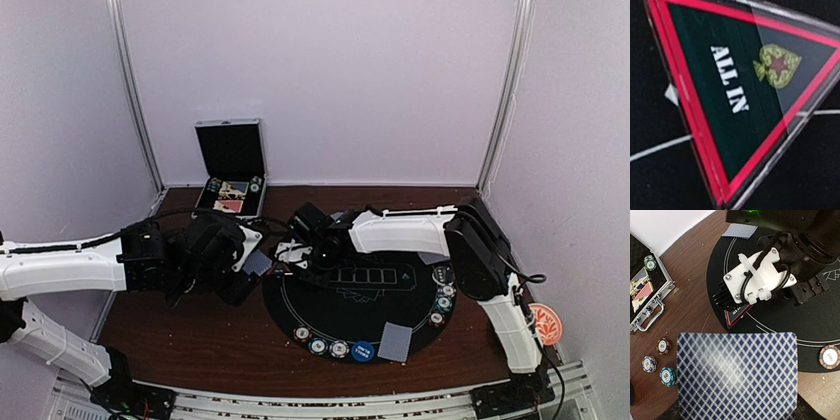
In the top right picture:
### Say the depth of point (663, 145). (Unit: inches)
3.6 inches.

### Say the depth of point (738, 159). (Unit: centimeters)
9.5 centimeters.

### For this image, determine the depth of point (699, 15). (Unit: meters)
0.096 meters.

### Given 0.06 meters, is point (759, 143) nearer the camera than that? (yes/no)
No.

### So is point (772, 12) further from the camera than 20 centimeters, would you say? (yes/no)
No.

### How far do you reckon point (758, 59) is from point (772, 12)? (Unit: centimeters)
1.5 centimeters.

